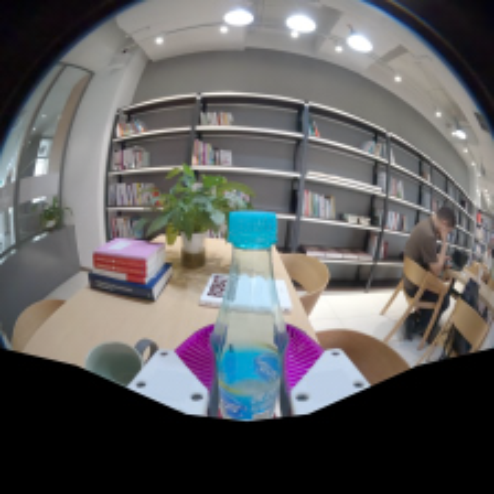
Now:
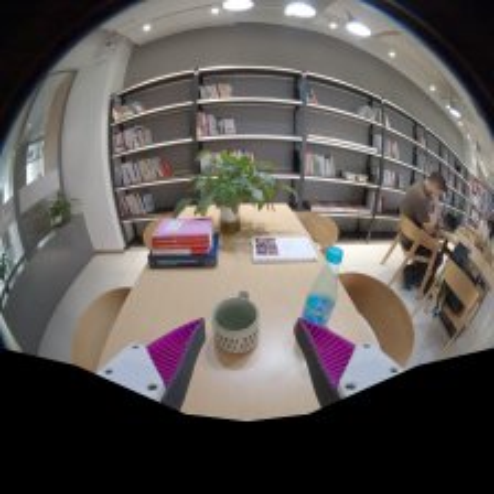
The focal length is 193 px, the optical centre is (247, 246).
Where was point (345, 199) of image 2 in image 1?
[345, 245]
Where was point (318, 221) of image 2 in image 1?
[308, 264]
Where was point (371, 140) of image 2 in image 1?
[375, 179]
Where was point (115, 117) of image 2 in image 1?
[118, 134]
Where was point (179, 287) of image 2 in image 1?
[103, 316]
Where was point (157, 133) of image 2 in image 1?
[155, 157]
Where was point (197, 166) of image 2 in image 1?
hidden
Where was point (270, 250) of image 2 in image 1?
[226, 292]
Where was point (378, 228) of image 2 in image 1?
[379, 275]
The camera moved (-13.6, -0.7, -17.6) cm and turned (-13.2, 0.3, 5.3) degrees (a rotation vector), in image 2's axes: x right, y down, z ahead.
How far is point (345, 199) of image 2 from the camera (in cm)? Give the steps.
Same point in image 1: (345, 245)
Lens distortion: too large to triangulate
Depth ~ 235.7 cm
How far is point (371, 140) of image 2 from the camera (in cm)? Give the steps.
Same point in image 1: (375, 179)
Lens distortion: too large to triangulate
Depth ~ 186.5 cm
